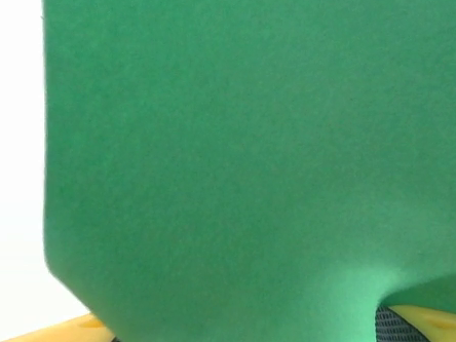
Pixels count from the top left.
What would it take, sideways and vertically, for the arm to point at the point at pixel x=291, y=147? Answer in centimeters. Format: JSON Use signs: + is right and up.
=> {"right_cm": 0.3, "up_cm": 4.5}
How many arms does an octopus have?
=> Eight arms
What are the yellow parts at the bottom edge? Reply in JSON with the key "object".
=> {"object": "gripper fingers"}
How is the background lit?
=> Very bright, almost pure white
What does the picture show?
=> A close-up of a flat, matte green surface against a white background, with bits of yellow and dark textured gripper at the bottom edge.
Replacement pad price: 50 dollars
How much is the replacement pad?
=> The replacement pad costs 50 dollars.
